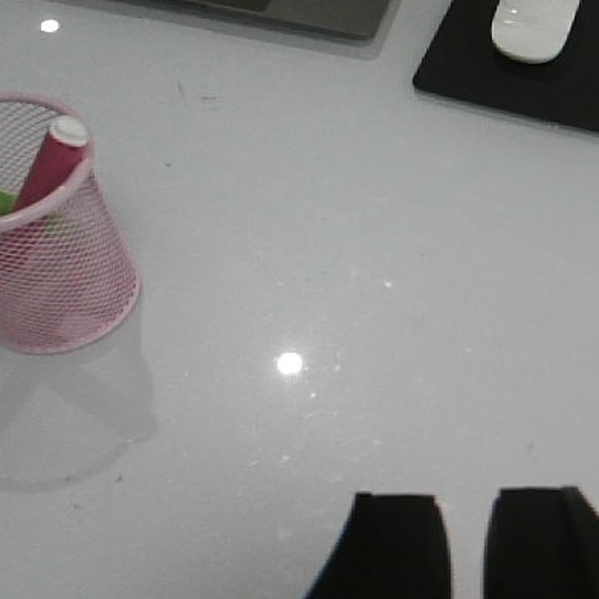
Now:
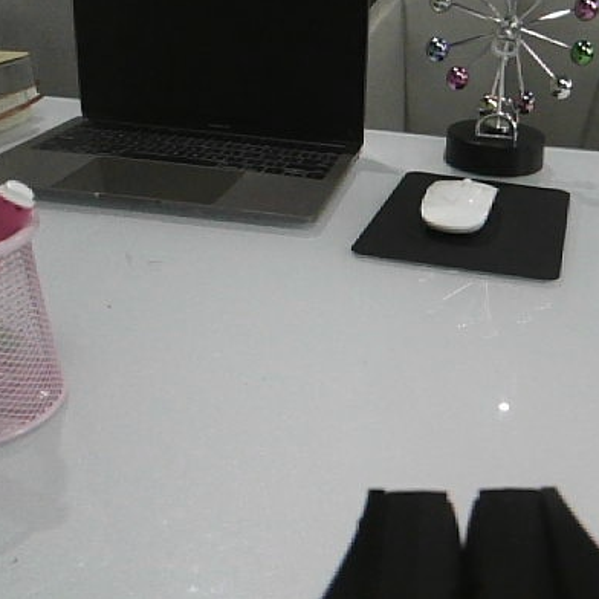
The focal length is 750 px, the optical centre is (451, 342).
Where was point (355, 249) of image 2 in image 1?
[417, 83]
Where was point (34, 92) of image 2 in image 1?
out of view
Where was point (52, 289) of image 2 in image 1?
[109, 136]
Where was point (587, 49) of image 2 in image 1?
out of view
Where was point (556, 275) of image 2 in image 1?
out of view
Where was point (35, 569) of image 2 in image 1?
[138, 485]
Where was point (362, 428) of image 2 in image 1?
[420, 339]
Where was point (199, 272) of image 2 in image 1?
[254, 115]
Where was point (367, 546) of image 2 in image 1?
on the gripper
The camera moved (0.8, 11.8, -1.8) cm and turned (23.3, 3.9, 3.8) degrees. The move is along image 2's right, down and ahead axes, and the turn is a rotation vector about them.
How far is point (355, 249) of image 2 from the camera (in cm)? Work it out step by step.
Match in image 1: (417, 83)
Lens distortion: small
Corrected for the turn = (417, 83) rotated by (-23.3, -3.9, -3.8) degrees = (362, 401)
Shift in y = 401 − 249 = 152 px
Pixels from centre = 401 − 342 = 59 px
Depth = (focal length × move down − pixels from centre × move ahead) / shift = (750 × 11.8 − 59 × (-1.8)) / 152 = (8850 − (-106.2)) / 152 = 8956.2 / 152 = 58.9 cm
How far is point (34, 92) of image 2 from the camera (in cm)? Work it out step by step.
Match in image 1: out of view, so can't triangulate
Estimated depth ≈ 79.7 cm
